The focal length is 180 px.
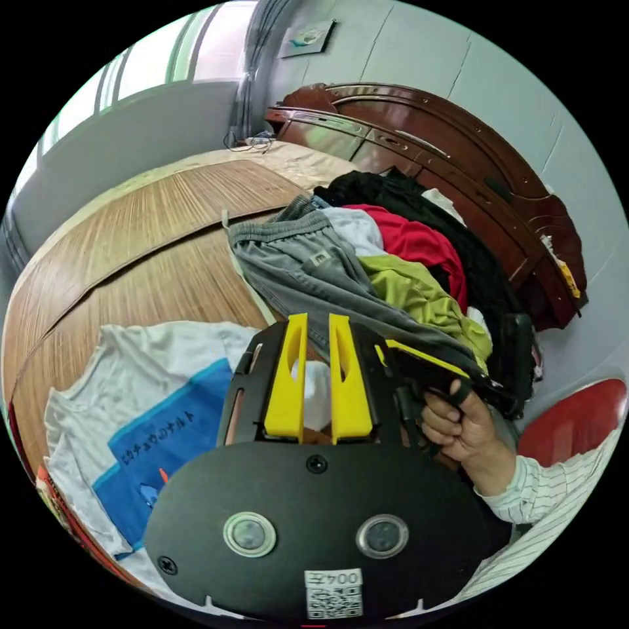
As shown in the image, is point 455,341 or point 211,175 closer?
point 455,341

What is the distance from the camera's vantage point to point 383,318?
1.128 feet

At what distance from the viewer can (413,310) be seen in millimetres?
406

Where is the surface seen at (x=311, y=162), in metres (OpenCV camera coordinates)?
(-0.034, -1.149, 1.047)

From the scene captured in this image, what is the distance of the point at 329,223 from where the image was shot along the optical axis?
46.9 cm

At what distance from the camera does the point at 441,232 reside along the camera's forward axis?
1.696ft

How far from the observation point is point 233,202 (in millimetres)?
646

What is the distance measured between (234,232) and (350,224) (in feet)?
1.186

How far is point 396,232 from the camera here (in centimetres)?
53.2

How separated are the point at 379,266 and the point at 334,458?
0.438m

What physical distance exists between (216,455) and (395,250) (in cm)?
60.4

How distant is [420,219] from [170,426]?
36.78 inches

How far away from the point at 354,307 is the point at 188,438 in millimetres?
432

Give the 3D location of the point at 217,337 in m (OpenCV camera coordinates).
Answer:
(-0.208, 0.034, 0.360)

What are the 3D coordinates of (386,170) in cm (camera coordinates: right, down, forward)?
(44.9, -96.3, 89.6)

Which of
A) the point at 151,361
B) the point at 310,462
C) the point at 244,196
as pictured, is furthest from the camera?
the point at 244,196

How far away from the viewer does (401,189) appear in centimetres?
66.2

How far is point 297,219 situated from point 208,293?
1.151 feet

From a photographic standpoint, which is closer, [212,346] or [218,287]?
[212,346]

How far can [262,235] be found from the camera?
0.475m

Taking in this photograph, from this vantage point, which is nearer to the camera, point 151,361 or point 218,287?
point 151,361

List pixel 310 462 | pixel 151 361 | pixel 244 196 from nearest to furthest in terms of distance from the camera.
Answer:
1. pixel 310 462
2. pixel 151 361
3. pixel 244 196

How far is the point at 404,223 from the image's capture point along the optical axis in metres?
0.521
